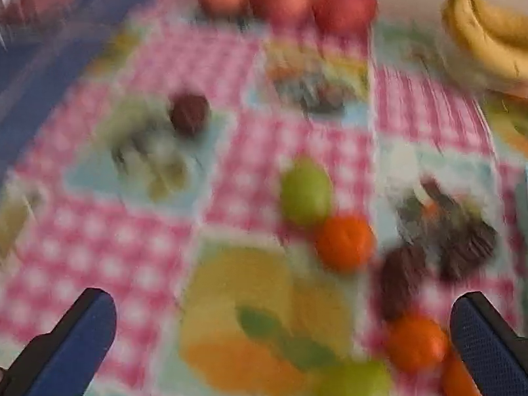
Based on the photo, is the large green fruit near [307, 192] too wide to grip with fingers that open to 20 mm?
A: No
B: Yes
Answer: B
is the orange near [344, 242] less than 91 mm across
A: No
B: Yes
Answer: B
